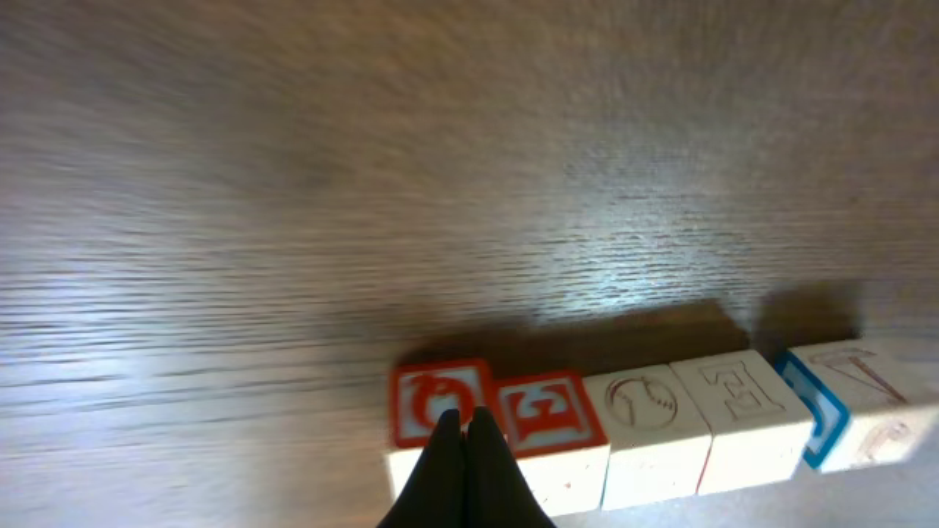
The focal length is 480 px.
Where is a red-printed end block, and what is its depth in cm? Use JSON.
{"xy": [435, 387], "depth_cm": 12.9}
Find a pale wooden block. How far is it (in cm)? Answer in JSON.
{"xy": [757, 417], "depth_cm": 13.2}
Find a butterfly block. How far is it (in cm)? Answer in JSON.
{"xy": [869, 401], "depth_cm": 13.6}
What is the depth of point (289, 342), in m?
0.129
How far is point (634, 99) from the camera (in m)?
0.104
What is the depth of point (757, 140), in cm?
11.4
